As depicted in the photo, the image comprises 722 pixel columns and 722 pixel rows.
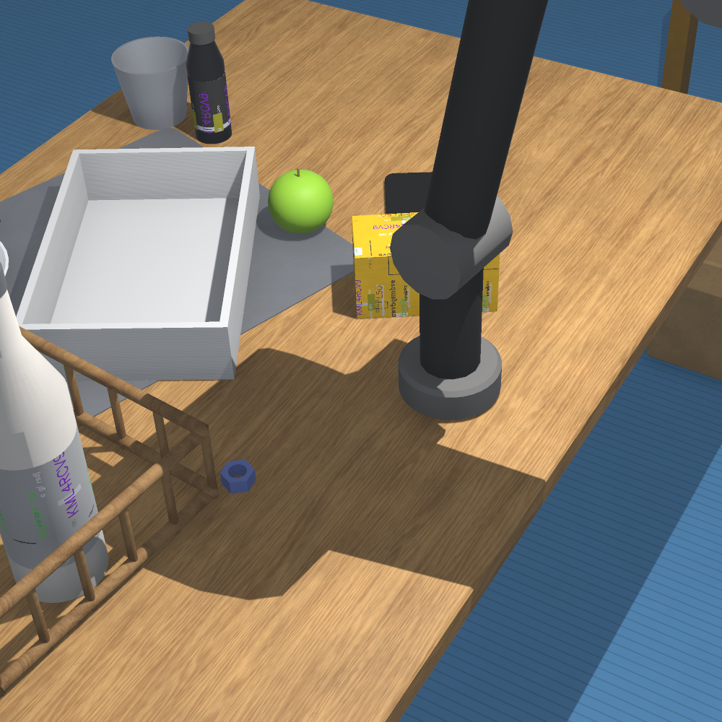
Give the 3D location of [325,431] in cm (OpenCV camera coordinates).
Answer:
(-3.2, 6.3, 118.9)

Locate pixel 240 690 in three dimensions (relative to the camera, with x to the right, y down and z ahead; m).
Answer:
(-0.089, 0.244, 0.985)

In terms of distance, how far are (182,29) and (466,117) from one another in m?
2.413

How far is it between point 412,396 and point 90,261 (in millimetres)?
404

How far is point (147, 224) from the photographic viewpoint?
4.698 ft

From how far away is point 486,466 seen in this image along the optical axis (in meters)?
1.149

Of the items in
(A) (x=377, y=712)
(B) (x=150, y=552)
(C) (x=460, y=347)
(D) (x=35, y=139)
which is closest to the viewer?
(A) (x=377, y=712)

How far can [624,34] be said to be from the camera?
124.90 inches

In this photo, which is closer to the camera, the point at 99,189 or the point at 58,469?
the point at 58,469

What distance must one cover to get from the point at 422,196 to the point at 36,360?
61.8 cm

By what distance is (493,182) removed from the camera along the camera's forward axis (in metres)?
1.043

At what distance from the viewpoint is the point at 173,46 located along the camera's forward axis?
158.7 cm

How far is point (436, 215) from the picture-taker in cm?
107.2

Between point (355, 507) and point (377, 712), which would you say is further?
point (355, 507)

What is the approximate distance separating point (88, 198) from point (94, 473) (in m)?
0.422

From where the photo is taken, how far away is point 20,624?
1038mm

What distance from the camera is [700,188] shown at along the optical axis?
1.455m

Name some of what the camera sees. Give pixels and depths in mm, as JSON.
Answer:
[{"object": "bin", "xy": [147, 262], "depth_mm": 1380}, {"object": "cup", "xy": [155, 90], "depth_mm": 1540}]
